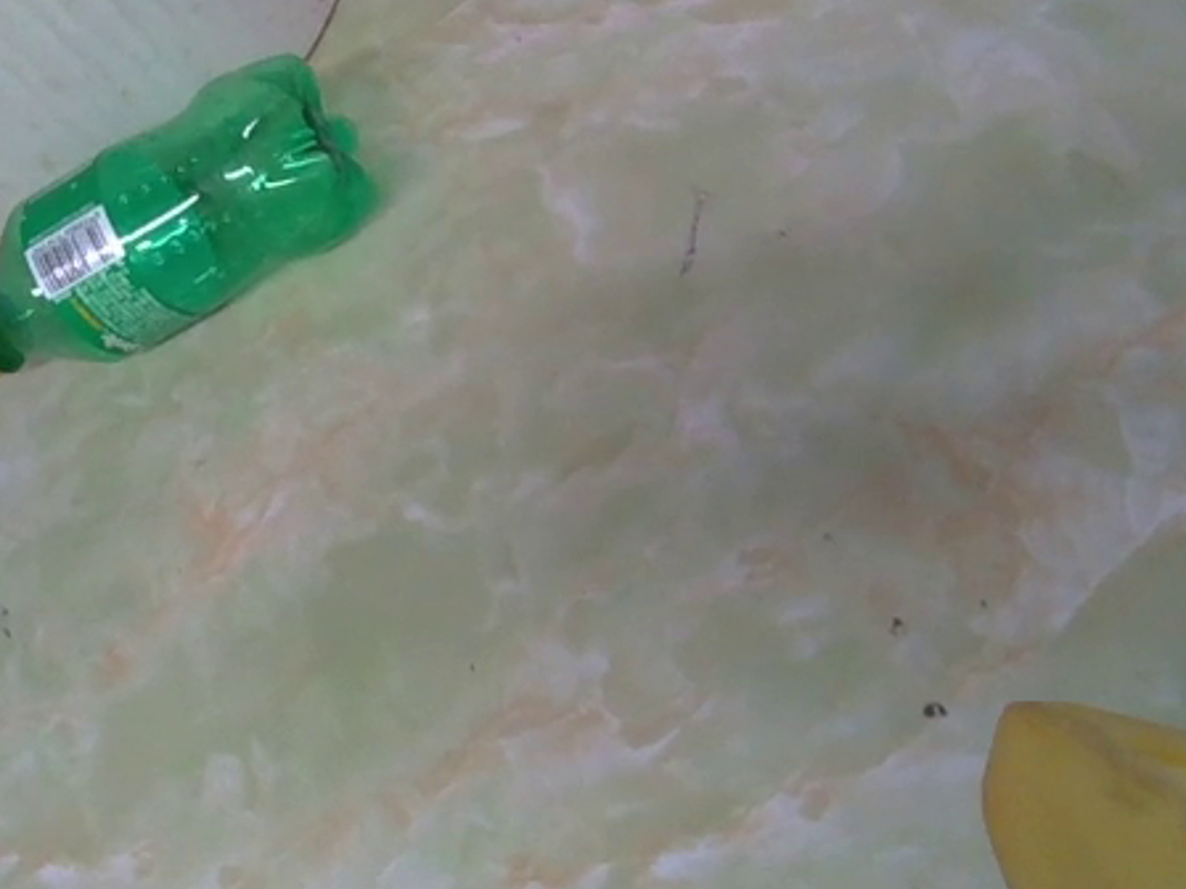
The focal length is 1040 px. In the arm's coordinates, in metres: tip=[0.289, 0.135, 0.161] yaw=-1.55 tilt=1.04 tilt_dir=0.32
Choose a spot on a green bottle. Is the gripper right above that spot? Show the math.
Green bottle: at (138, 244)
Going straight down, the gripper lands at: (798, 873)
Error right in the picture ≈ -0.151 m
Error up in the picture ≈ 0.174 m
Picture right, in the arm's axes = (cos(yaw), sin(yaw)) = (cos(-1.55), sin(-1.55)) = (0.021, -1.000)
Picture up, in the arm's axes = (-sin(yaw), cos(yaw)) = (1.000, 0.021)
Move = error right · picture right + error up · picture up = -0.151 · (0.021, -1.000) + 0.174 · (1.000, 0.021) = (0.171, 0.155) m
Target = tip + move = (0.289, 0.135) + (0.171, 0.155) = (0.460, 0.290) m
Length of the move = √(0.171² + 0.155²) = 0.231 m
Lined up (within 0.02 m)? 0.231 ≥ 0.02, so no
